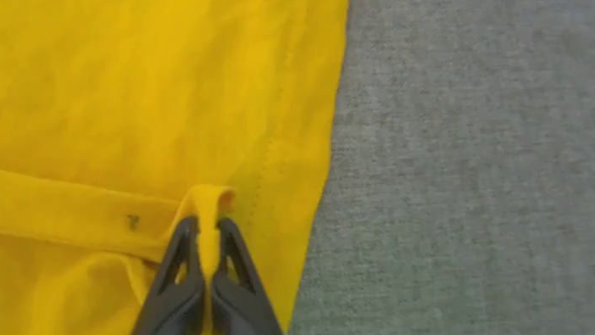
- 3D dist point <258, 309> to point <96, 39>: 8.5 cm
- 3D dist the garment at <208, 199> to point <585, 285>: 10.4 cm
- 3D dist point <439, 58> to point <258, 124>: 6.2 cm
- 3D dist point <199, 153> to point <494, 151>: 8.3 cm
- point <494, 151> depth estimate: 13.0 cm
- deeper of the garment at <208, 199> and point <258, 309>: The garment at <208, 199>
